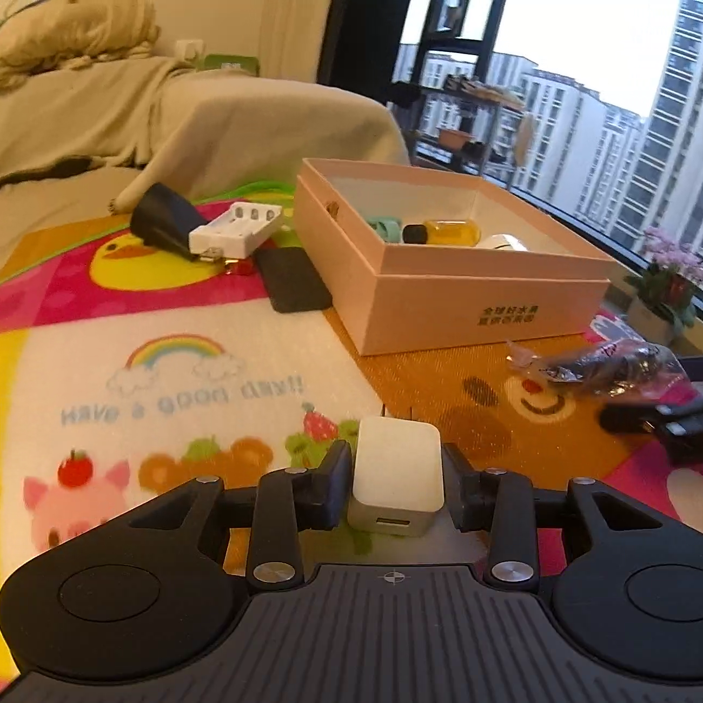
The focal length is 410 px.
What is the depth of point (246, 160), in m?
0.392
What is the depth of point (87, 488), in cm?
12.3
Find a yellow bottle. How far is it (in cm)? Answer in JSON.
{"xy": [454, 231], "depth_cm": 37.2}
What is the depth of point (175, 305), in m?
0.228
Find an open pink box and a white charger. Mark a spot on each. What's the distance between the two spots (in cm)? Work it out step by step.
Open pink box: pixel (478, 303), depth ≈ 23.4 cm
White charger: pixel (397, 487), depth ≈ 12.3 cm
Gap in the image plane ≈ 8.8 cm
Depth gap = 23.4 − 12.3 = 11.1 cm
Straight-line distance = √(gap in the image plane² + depth gap²) = √(8.8² + 11.1²) = 14.2 cm
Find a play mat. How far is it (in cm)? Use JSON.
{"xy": [186, 346], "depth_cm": 20.2}
